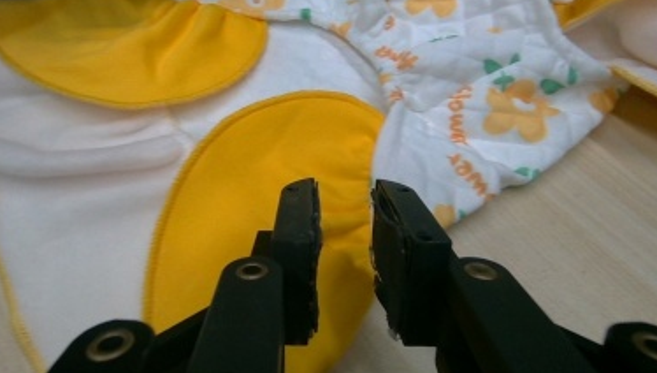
Of the spot at pixel (174, 43) and the spot at pixel (122, 292), the one with the larger depth is the spot at pixel (174, 43).
From the viewpoint of this photo, the spot at pixel (440, 43) is 16.1 centimeters away.
The image puts the spot at pixel (461, 358) at a depth of 6.8 centimeters.
The distance between the camera and the spot at pixel (69, 106) comes out to 16.6 centimeters.
The real-world distance between the spot at pixel (69, 106) and the spot at pixel (174, 43) is approximately 5.5 centimeters.
By my estimate, the spot at pixel (626, 160) is 15.8 centimeters from the camera.
In camera coordinates, the spot at pixel (408, 48) has a depth of 16.5 centimeters.
